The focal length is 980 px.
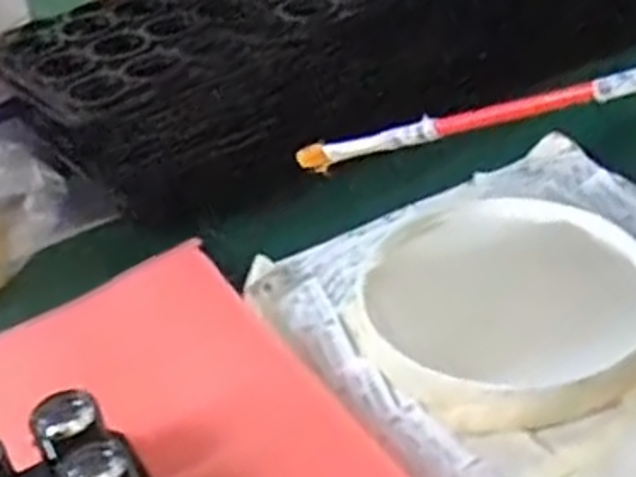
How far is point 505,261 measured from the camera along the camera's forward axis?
0.414 metres

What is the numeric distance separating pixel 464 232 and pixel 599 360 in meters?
0.088

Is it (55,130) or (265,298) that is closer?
(265,298)

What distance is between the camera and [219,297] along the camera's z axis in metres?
0.410

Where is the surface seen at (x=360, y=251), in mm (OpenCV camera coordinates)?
(19, 6, 444)

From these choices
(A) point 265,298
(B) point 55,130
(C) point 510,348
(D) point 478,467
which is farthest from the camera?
(B) point 55,130

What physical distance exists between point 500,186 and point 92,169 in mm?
202

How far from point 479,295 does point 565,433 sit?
76 millimetres

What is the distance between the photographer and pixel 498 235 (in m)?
0.423

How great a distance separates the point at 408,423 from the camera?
1.192 ft

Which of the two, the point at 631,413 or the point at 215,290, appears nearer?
the point at 631,413

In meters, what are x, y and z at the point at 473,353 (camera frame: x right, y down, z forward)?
(0.061, 0.046, 0.386)

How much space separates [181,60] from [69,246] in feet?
0.374

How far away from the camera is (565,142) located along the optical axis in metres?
0.486

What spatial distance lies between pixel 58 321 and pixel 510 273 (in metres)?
0.193

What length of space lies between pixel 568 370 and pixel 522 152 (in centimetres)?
16.1

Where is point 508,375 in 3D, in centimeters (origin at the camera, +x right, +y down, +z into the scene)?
(7.3, 5.3, 37.5)

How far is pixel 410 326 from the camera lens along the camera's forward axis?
0.398 meters

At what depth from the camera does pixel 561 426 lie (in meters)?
0.352

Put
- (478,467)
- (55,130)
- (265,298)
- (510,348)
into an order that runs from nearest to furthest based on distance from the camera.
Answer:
(478,467), (510,348), (265,298), (55,130)

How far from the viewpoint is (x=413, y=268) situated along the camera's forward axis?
41.6 cm

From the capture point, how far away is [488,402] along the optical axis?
1.146ft

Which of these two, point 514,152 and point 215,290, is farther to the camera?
point 514,152
